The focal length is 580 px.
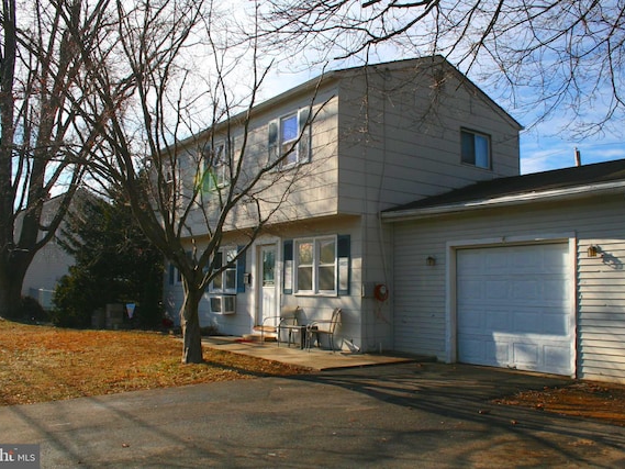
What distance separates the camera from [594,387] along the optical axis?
8.50m

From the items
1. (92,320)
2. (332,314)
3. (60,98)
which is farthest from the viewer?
(92,320)

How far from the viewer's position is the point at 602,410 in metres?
7.02

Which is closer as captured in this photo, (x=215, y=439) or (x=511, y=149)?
(x=215, y=439)

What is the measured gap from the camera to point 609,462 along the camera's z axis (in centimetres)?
505

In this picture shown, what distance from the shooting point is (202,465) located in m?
4.93

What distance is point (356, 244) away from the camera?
12027 mm

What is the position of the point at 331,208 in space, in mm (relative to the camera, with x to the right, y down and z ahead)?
(380, -535, 11780)

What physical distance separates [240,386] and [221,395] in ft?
2.42

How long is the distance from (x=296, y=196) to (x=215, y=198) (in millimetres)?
4040

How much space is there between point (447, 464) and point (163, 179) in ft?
23.7

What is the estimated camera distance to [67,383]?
8682 mm

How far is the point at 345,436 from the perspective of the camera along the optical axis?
5834mm

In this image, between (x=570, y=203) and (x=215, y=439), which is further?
(x=570, y=203)

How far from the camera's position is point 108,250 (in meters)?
18.7

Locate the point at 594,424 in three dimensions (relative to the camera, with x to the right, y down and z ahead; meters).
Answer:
(3.08, 2.08, 6.33)

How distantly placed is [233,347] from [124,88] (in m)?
5.84

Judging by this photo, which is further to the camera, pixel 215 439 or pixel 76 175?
pixel 76 175

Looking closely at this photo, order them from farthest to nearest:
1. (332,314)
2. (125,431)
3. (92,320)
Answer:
(92,320), (332,314), (125,431)

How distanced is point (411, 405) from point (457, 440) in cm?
153

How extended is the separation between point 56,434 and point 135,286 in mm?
13495

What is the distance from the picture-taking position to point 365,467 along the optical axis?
4896 mm

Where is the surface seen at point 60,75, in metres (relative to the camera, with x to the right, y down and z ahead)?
(-4.34, -2.75, 10.05)
